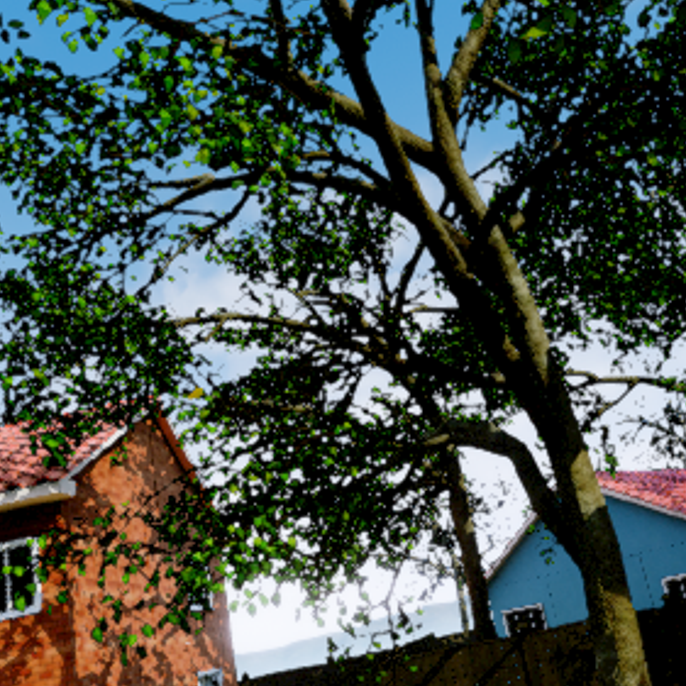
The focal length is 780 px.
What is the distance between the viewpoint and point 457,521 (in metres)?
18.8

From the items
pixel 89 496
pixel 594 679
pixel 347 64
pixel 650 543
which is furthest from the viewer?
pixel 650 543

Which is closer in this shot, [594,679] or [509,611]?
[594,679]

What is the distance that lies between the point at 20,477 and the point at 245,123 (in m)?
11.1

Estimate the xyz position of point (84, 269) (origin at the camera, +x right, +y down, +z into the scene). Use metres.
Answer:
(-3.11, -0.85, 9.94)

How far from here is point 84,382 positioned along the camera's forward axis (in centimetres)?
891

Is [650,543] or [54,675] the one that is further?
[650,543]

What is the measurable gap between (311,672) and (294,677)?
2.08 feet

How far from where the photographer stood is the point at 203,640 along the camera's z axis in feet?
69.5

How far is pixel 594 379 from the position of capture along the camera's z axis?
19.2m

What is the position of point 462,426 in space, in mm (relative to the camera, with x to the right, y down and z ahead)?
(1691, 1173, 10637)

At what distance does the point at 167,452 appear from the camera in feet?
71.7

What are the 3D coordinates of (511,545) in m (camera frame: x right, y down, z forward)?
(6.35, 7.60, 28.18)

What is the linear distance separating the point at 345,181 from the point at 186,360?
5.24 metres

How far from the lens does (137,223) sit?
11.3 m

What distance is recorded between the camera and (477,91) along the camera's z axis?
1756 centimetres

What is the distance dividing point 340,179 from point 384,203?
85 centimetres

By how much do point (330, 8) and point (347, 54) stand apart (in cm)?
48

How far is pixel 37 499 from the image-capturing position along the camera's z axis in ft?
49.1

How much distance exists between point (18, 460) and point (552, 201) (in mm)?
12188

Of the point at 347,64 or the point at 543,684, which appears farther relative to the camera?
the point at 543,684

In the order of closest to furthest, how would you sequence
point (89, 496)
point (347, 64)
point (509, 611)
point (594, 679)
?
1. point (347, 64)
2. point (594, 679)
3. point (89, 496)
4. point (509, 611)

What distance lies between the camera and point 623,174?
11576mm
